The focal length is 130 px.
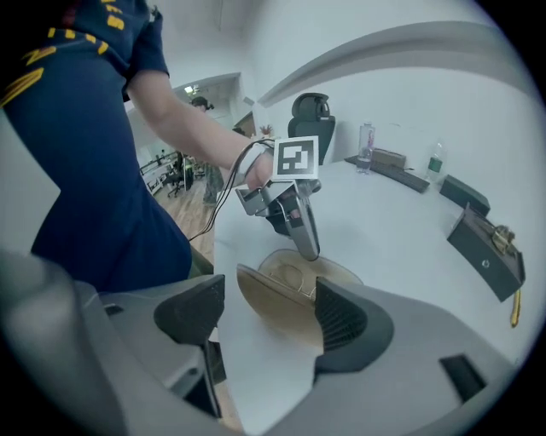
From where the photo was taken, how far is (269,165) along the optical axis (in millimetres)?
198

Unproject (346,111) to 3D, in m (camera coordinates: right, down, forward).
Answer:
(0.554, -0.780, 0.723)

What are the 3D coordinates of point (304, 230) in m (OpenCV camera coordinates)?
(0.048, 0.021, 0.187)

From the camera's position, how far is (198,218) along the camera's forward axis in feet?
5.614

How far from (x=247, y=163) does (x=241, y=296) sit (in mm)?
226

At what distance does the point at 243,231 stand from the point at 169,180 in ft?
11.725

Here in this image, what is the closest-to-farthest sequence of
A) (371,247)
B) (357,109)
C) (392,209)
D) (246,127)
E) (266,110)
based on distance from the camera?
(371,247) < (392,209) < (357,109) < (266,110) < (246,127)

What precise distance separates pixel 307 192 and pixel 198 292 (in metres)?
0.191

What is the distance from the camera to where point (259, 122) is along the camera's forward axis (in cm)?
212.4

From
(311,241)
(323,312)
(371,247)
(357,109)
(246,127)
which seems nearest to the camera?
(323,312)

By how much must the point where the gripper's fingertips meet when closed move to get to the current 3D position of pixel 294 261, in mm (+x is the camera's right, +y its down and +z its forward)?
(44, 23, 99)

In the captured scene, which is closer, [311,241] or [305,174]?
[305,174]

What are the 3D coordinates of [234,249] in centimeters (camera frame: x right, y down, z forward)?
(-8.9, 7.6, 28.5)

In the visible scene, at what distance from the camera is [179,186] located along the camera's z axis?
9.472 ft

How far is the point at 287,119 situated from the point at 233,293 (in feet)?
6.586

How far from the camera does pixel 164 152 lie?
11.777 feet

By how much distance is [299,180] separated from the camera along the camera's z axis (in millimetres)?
179

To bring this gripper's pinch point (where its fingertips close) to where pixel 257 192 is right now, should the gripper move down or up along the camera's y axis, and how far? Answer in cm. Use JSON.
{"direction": "up", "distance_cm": 9.4}

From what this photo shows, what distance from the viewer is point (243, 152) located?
0.198m

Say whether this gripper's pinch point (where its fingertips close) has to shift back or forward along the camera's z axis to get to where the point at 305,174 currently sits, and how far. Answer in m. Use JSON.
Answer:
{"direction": "forward", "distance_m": 0.060}

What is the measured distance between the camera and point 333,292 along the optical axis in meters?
0.061

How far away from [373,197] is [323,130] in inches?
27.94

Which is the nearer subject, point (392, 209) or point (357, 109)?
point (392, 209)

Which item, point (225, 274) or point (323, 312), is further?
point (225, 274)

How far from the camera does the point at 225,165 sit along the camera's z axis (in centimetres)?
21.8

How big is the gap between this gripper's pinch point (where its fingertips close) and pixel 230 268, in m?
0.167

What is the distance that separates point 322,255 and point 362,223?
142mm
